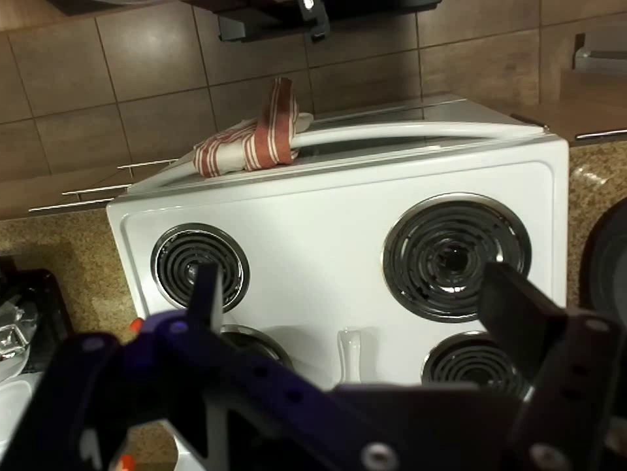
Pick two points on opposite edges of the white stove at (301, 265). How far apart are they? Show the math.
Physical size ≈ 73.9 cm
Edge pixels: (125, 273), (566, 255)
Size in the image = √((566 − 125)² + (273 − 255)²) = 441 px
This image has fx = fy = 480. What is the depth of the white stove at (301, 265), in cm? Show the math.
Depth = focal length × physical size / size in the image = 480 × 73.9 / 441 = 80.4 cm
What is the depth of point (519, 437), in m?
0.07
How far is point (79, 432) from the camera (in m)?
0.08
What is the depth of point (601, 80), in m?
1.34
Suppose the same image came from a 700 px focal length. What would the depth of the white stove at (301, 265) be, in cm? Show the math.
Depth = focal length × physical size / size in the image = 700 × 73.9 / 441 = 117.3 cm
